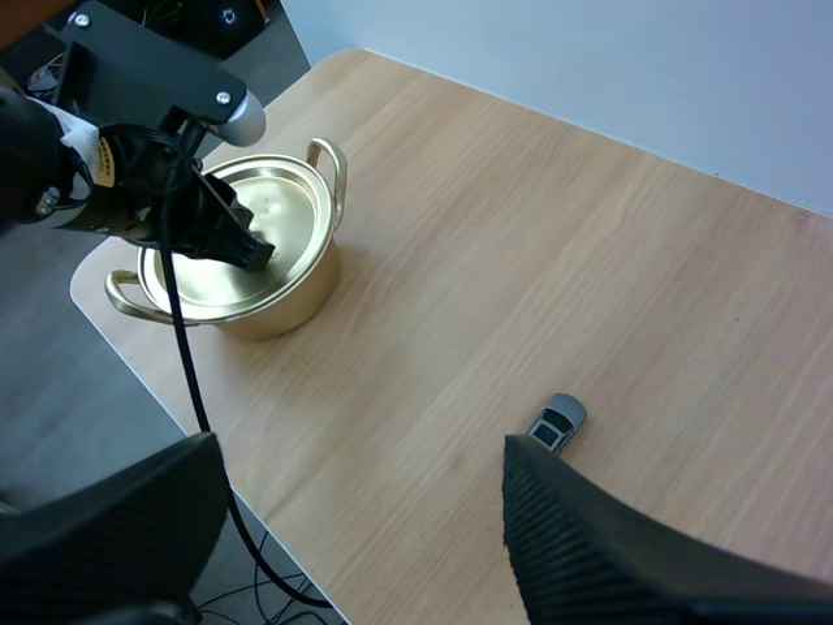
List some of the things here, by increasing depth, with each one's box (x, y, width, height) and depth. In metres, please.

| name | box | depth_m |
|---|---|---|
| silver toy car | [527, 393, 60, 61] | 0.339 |
| gold metal pot | [105, 139, 243, 200] | 0.415 |

